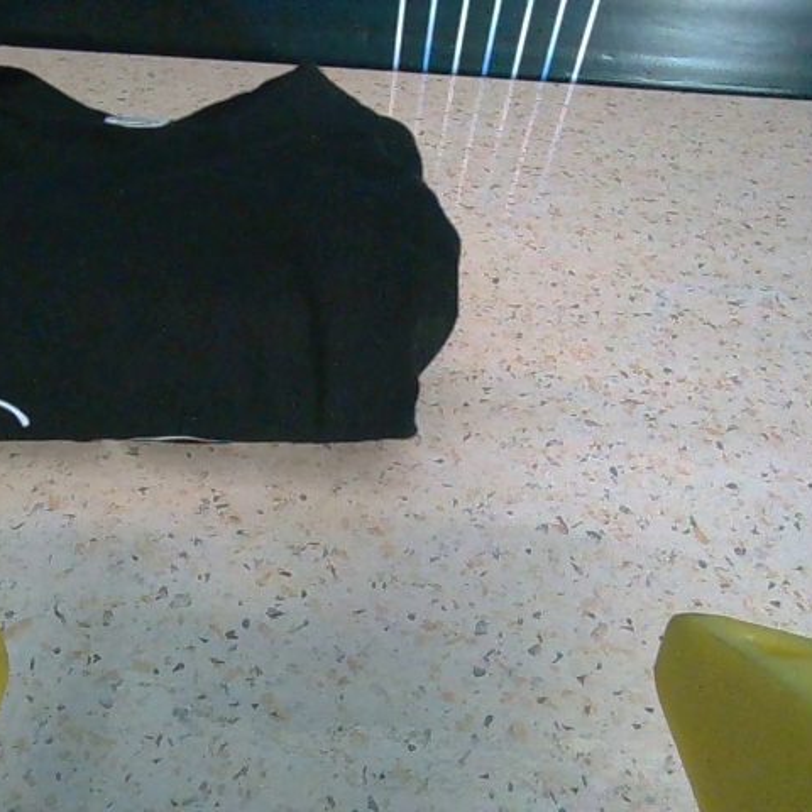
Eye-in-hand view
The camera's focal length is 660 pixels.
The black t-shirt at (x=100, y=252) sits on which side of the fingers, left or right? left
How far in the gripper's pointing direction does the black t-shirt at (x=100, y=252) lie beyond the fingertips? 12.4 cm
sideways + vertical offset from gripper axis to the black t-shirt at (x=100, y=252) 6.8 cm left; 2.5 cm up
